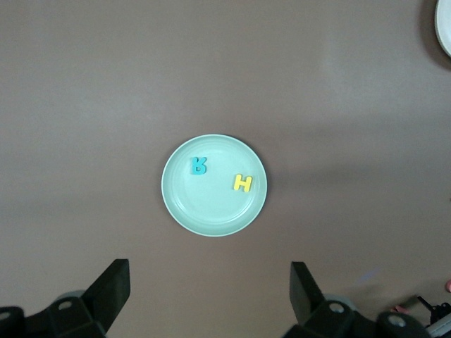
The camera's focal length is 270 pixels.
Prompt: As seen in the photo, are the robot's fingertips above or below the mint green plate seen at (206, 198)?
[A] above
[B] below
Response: B

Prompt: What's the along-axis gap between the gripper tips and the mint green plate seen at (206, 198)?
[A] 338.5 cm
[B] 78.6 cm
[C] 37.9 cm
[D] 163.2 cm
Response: C

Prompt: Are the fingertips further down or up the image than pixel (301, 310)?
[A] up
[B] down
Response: A

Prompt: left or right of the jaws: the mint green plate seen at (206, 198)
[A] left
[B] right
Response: A

